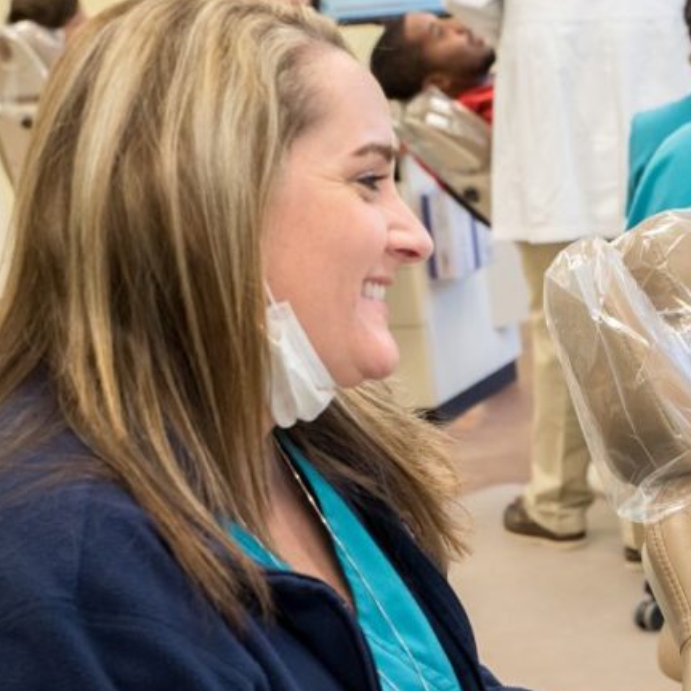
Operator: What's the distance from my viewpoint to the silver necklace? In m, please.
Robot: 2.10 metres
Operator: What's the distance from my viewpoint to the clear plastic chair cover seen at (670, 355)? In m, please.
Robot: 2.40 metres
